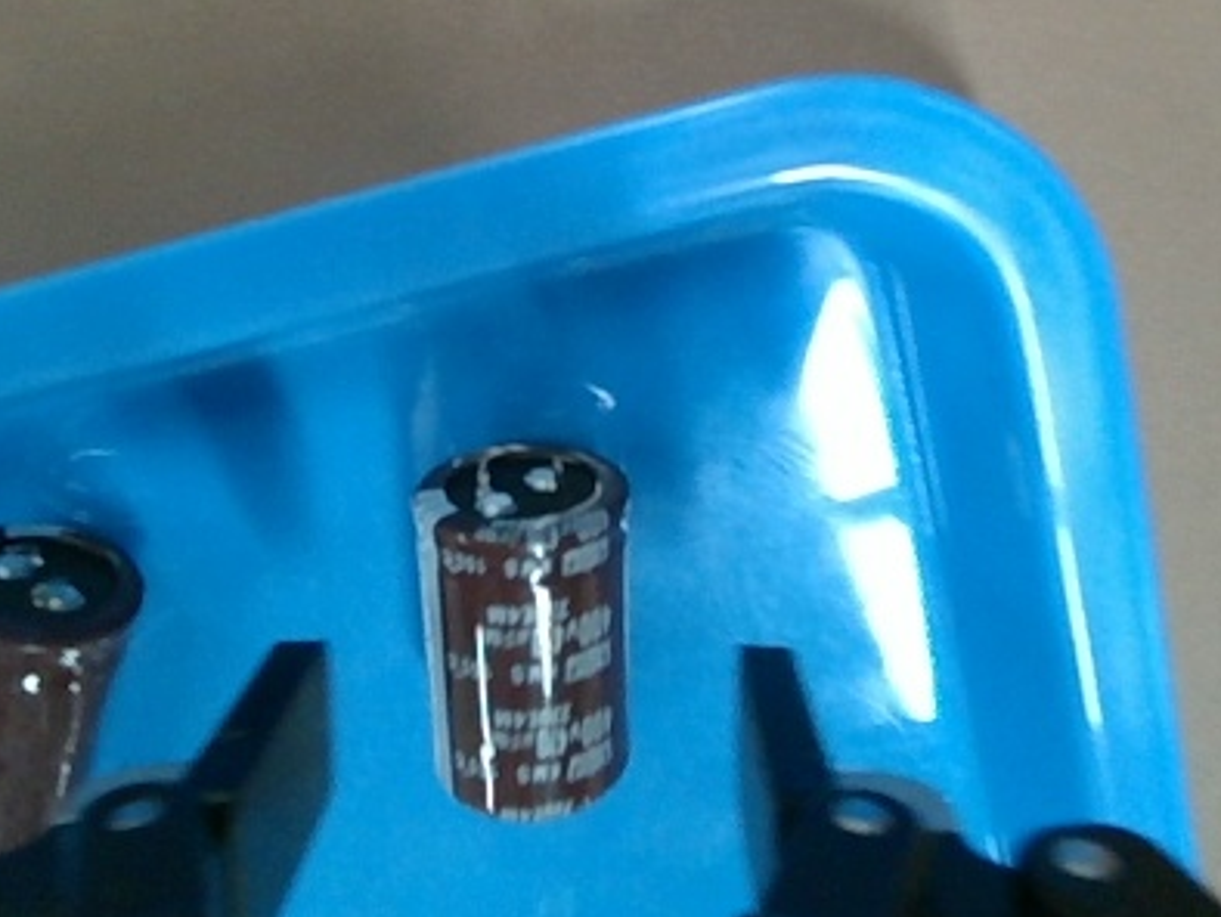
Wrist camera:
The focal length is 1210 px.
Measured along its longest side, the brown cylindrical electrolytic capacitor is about 5.2 centimetres.
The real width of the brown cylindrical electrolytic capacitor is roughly 2.6 centimetres.
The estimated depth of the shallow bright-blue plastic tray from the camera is 15.2 centimetres.
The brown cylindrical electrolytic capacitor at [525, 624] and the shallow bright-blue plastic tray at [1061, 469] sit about 7.2 centimetres from each other.
